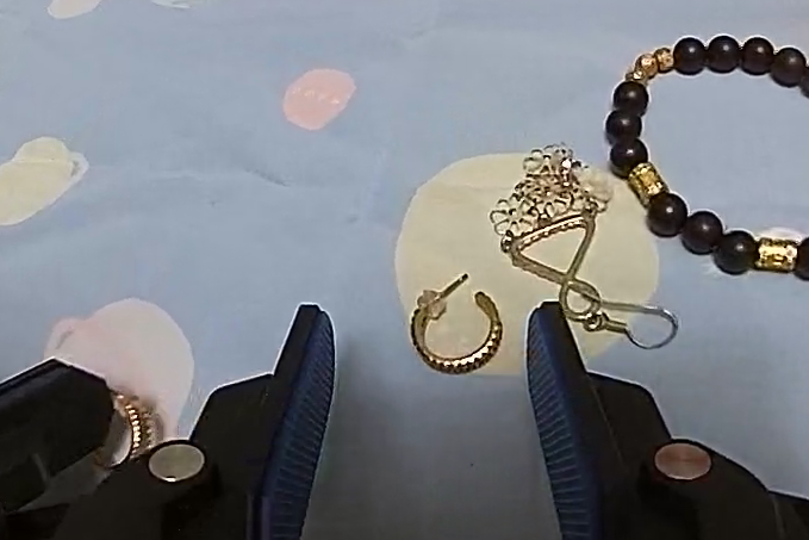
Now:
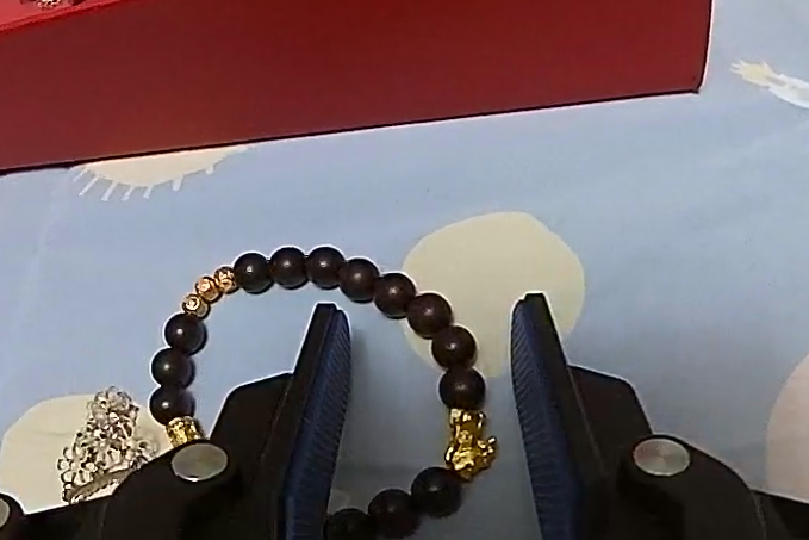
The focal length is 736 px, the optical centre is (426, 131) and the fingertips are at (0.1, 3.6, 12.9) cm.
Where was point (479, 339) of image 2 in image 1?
out of view
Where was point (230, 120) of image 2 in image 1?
out of view
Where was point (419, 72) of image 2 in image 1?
out of view
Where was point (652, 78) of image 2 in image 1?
out of view
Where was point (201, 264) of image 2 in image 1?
[640, 48]
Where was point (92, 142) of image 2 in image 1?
out of view
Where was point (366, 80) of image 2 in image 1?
out of view
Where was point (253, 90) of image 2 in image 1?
out of view
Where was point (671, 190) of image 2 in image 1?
out of view
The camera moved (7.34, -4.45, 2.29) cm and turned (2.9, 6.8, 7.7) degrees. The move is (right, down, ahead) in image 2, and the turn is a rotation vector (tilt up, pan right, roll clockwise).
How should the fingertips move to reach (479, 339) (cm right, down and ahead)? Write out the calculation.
Same point in image 1: out of view, so can't triangulate
Depth ≈ 12.7 cm
Right of the camera = (x - centre x) × depth / focal length = (479 - 426) × 12.7 / 736 = 0.9 cm
Down from the camera = (y - centre y) × depth / focal length = (339 - 131) × 12.7 / 736 = 3.6 cm
From the fingertips = (right, down, depth) - fingertips = (0.9, 3.6, 12.7) - (0.1, 3.6, 12.9) = (0.8, 0.0, -0.2) cm
Between the fingers? yes
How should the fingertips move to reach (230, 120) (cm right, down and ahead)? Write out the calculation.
Same point in image 1: out of view, so can't triangulate
Depth ≈ 16.0 cm
Right of the camera = (x - centre x) × depth / focal length = (230 - 426) × 16.0 / 736 = -4.3 cm
Down from the camera = (y - centre y) × depth / focal length = (120 - 131) × 16.0 / 736 = -0.2 cm
From the fingertips = (right, down, depth) - fingertips = (-4.3, -0.2, 16.0) - (0.1, 3.6, 12.9) = (-4.4, -3.8, 3.1) cm
Between the fingers? no
